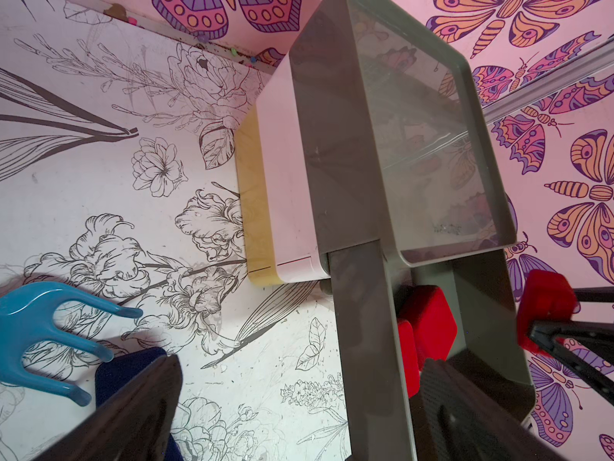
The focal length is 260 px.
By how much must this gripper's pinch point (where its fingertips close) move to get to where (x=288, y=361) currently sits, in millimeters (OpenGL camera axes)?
(-22, -106, -235)

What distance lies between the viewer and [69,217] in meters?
0.236

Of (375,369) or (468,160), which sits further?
(468,160)

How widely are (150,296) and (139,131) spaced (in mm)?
169

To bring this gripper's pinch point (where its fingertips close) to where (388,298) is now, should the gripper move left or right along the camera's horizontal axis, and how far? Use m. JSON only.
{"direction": "right", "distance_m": 0.050}

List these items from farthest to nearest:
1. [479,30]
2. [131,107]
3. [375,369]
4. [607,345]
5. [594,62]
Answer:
[594,62]
[479,30]
[131,107]
[607,345]
[375,369]

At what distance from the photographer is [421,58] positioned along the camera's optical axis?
0.784ft

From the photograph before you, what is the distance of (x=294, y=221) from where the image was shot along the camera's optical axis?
236 millimetres

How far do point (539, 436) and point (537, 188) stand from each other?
1.843 ft

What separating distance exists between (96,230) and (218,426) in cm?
22.3

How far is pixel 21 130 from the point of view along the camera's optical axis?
228 mm

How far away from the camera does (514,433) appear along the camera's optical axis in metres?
0.065

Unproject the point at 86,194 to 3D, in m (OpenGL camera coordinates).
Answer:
(-0.214, 0.033, -0.247)

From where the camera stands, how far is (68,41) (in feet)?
0.859

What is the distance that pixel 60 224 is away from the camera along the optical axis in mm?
232

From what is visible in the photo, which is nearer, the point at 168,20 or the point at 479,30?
the point at 168,20

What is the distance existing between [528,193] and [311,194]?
2.312ft

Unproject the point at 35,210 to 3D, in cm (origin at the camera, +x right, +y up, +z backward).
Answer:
(-24.0, 1.7, -22.4)

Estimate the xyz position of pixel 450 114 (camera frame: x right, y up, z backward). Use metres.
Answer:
(0.140, 0.106, -0.252)

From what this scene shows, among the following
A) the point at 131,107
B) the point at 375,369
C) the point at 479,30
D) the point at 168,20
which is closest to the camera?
the point at 375,369

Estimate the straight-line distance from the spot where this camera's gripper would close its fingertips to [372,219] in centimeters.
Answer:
9.7

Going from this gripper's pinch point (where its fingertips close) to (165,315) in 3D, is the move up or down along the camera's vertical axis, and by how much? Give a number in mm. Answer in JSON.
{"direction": "down", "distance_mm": 32}

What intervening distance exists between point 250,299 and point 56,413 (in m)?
0.183

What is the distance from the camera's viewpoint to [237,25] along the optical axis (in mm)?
364

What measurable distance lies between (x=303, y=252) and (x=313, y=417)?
0.234 metres

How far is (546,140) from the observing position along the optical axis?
62.0 cm
